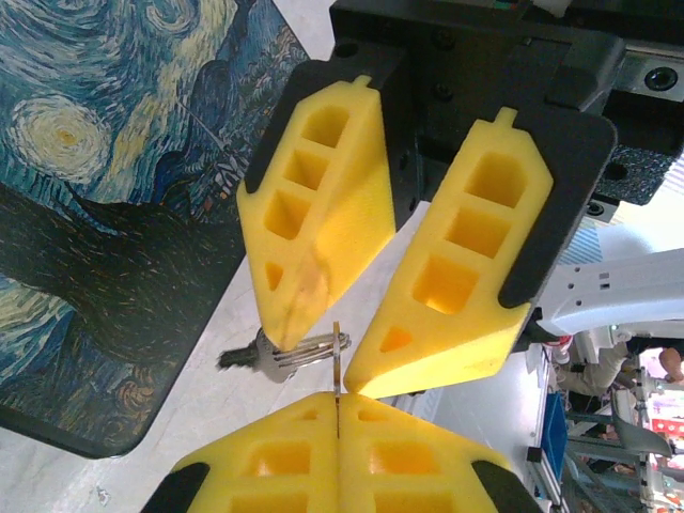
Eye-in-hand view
Can you tell how far the blue-and-yellow swirl-painted rectangular tin near (96, 214) is from the camera? Reply in plain English.
That's 0.155 m.
Has the pale tabletop near (203, 412) got more than 0.1 m of space between it and the camera?
Yes
Say how far the spot at (223, 230) is from the pale tabletop near (203, 412). Reply in plain English.
Looks like 0.143 m.
Compare the spot at (77, 263) with the spot at (223, 230): which one is closer to the camera? Reply in plain English.
The spot at (77, 263) is closer to the camera.
Measure the blue-and-yellow swirl-painted rectangular tin near (96, 214) to the spot at (184, 337), straight line. Reply in plain English.
Looks like 0.060 m.
From the camera, how far is the spot at (541, 104)? Reply in plain English.
Roughly 0.084 m from the viewpoint.
So how far away from us is the spot at (24, 58) in this picture? Reply in plain English.
I'd say 0.142 m.
